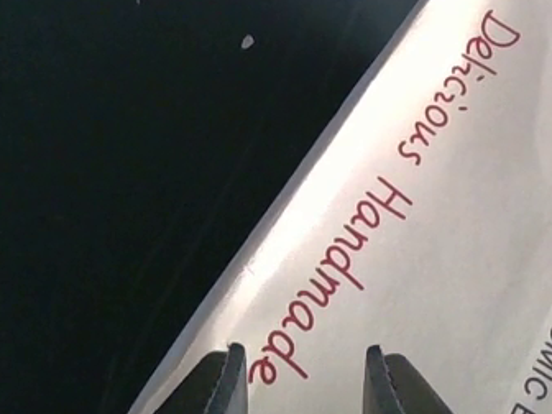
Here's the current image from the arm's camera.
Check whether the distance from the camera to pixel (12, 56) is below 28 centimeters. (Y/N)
Y
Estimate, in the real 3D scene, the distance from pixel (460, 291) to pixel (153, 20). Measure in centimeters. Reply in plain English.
The segment joining pixel (460, 291) and pixel (153, 20) has a length of 10.3 centimeters.
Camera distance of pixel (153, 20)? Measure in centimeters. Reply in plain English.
The camera is separated from pixel (153, 20) by 16.6 centimeters.
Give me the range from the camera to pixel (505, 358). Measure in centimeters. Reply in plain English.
Pixel (505, 358) has a depth from the camera of 11.9 centimeters.
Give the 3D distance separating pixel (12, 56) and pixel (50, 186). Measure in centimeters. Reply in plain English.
The distance from pixel (12, 56) to pixel (50, 186) is 3.2 centimeters.
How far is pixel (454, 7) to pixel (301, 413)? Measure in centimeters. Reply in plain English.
Pixel (454, 7) and pixel (301, 413) sit about 8.2 centimeters from each other.
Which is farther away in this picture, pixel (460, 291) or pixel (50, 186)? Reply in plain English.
From the camera's viewpoint, the farther of pixel (460, 291) and pixel (50, 186) is pixel (50, 186).
